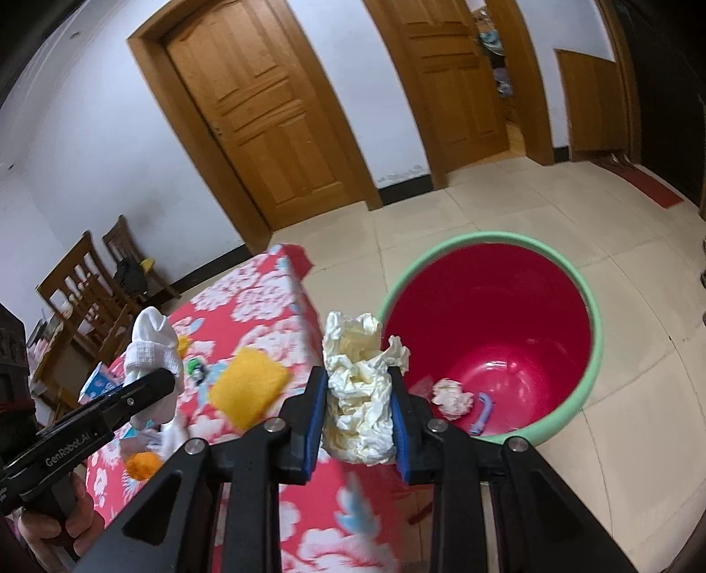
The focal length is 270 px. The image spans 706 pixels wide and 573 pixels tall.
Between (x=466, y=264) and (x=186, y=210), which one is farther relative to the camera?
(x=186, y=210)

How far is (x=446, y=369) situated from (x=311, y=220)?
1725 mm

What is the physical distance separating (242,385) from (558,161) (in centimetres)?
224.1

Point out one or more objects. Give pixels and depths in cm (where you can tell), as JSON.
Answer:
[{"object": "crumpled cream paper wad", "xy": [359, 392], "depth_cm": 10.3}, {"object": "bin", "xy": [592, 352]}, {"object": "paper ball", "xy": [449, 394], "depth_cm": 40.1}, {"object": "blue strip", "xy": [482, 413], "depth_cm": 38.0}]

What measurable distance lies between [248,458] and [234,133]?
6.663 feet

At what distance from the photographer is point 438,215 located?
1.37 m

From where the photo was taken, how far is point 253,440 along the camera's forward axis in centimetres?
6.8

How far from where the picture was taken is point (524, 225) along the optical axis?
107.6 centimetres

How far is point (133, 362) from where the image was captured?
0.428 feet

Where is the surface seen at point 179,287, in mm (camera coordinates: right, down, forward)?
(-1535, -167, 2030)

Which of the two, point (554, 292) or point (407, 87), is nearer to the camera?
point (554, 292)

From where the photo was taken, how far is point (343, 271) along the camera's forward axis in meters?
1.34

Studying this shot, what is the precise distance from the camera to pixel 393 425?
0.09 metres

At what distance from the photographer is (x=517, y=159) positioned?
1.54 m

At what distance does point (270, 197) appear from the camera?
183.2cm

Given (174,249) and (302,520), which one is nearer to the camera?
(302,520)

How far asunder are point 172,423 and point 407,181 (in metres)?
1.67

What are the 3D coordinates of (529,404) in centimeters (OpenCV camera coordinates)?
(28.0, 15.8, 34.7)
